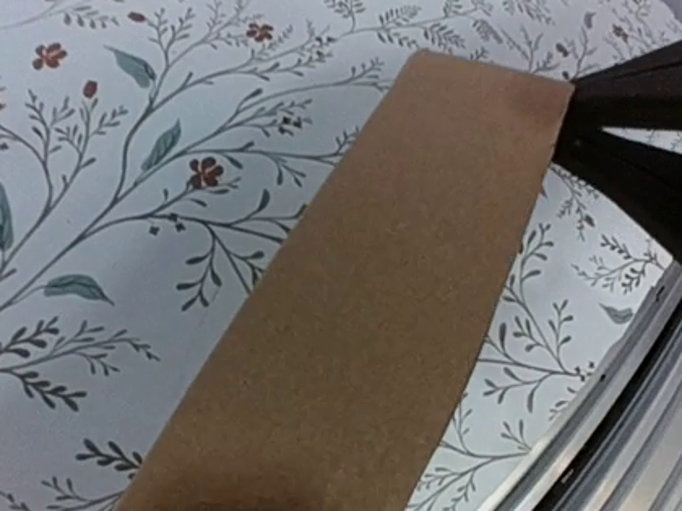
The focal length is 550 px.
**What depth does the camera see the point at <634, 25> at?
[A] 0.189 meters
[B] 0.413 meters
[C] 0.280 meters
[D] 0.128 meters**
[B] 0.413 meters

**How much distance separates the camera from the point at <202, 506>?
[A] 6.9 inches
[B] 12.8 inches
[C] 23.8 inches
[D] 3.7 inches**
[D] 3.7 inches

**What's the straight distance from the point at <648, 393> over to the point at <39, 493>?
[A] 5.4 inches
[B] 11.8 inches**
[B] 11.8 inches

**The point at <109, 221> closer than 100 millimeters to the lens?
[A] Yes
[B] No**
[B] No

